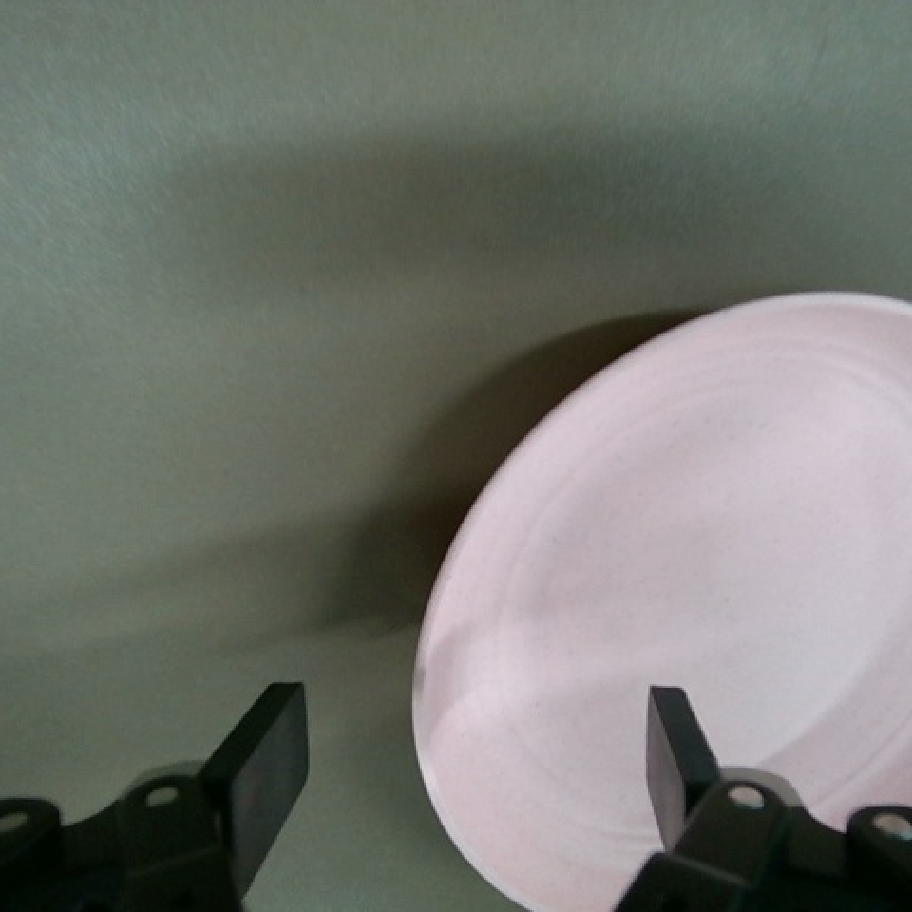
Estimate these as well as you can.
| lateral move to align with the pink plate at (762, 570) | 84 millimeters right |
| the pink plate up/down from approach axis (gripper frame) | 25 millimeters up |
